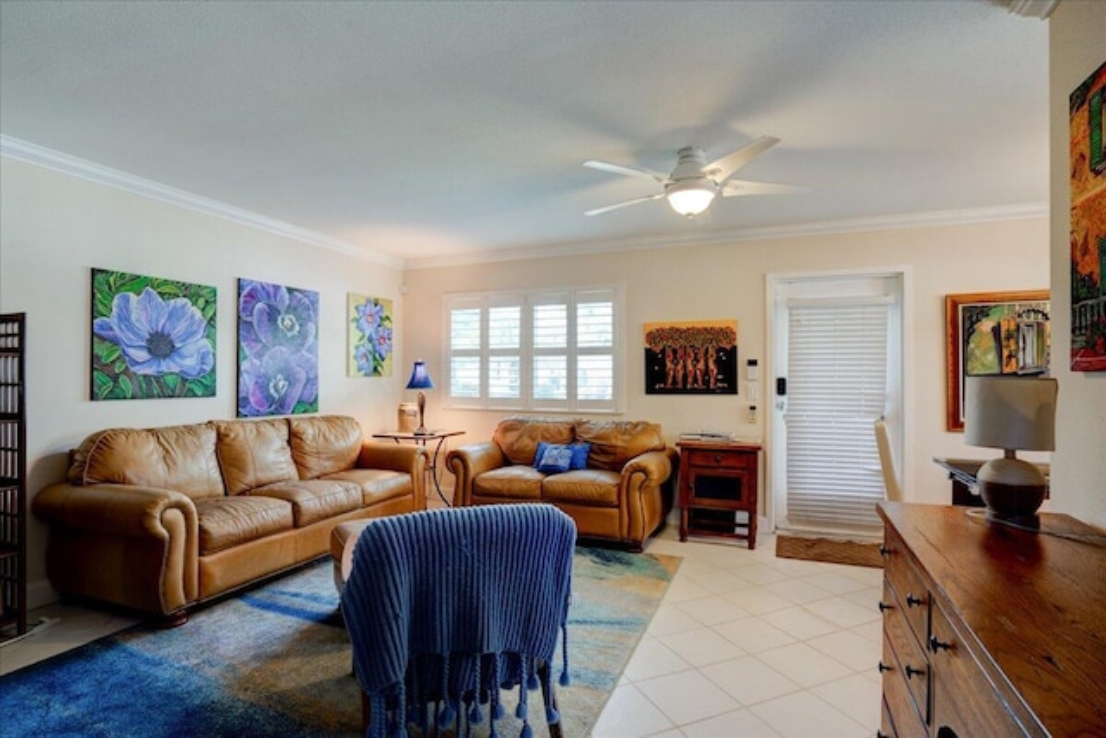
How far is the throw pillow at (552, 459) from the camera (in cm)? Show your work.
Opposite edges: (536, 464), (571, 464)
True size ≈ 28.0 cm
Apparent size = 571 − 536 = 35 px
Focal length ≈ 580 px
Depth = focal length × true size / apparent size = 580 × 28.0 / 35 = 464.0 cm
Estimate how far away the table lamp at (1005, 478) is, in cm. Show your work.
Opposite edges: (1013, 374), (1005, 522)
True size ≈ 39.9 cm
Apparent size = √((1013 − 1005)² + (522 − 374)²) = 148 px
Depth = focal length × true size / apparent size = 580 × 39.9 / 148 = 156.4 cm
